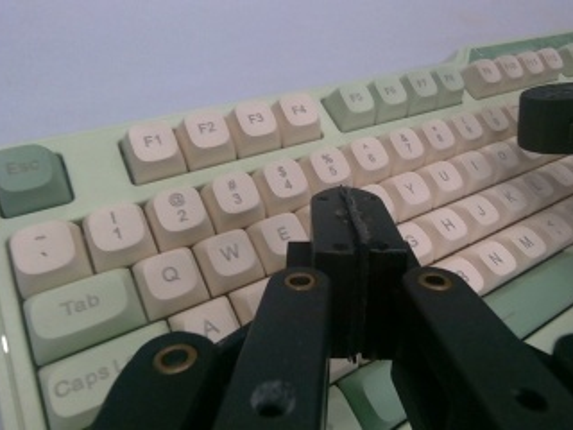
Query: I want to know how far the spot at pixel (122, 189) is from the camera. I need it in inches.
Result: Estimated at 5.1 in.
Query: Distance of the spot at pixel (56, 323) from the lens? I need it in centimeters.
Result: About 10.0 cm from the camera.
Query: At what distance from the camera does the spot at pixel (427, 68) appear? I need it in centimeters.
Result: 18.7 cm or so.
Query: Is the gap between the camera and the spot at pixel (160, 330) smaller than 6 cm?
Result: No
